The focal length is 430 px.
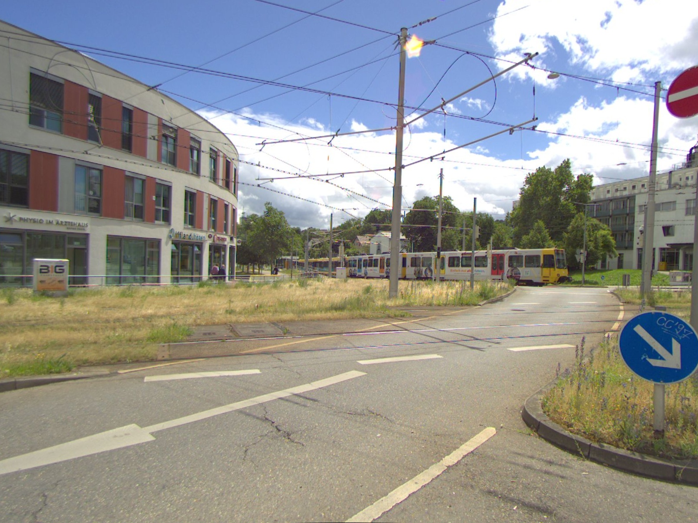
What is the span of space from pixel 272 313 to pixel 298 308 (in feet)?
5.58

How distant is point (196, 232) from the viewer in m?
33.8

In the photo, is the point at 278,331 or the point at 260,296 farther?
the point at 260,296

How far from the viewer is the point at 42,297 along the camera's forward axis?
49.3ft

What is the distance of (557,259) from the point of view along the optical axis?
41.0 m

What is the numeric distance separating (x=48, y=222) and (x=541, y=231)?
6236cm

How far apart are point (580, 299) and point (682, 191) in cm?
6116

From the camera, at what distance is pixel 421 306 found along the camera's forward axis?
47.2 ft

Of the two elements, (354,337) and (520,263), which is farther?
(520,263)

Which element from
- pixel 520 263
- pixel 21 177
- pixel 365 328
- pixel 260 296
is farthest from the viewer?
pixel 520 263

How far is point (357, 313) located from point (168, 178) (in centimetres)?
2330

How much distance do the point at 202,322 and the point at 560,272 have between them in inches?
1443

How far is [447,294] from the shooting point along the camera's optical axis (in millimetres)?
16349

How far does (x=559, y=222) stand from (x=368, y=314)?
232 ft

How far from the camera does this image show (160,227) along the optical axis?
2965 cm

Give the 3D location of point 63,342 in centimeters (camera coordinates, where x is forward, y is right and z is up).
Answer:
(773, -513, -140)

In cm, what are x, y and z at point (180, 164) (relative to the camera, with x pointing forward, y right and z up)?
(3157, -1231, 684)

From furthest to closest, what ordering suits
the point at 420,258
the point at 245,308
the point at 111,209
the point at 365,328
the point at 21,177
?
the point at 420,258 → the point at 111,209 → the point at 21,177 → the point at 245,308 → the point at 365,328

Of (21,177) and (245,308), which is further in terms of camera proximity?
(21,177)

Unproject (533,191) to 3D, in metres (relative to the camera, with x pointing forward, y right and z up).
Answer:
(77.74, 33.39, 12.07)

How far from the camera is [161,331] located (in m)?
8.42

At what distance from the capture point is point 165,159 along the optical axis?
29962 mm

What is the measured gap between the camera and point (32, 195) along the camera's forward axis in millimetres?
22064
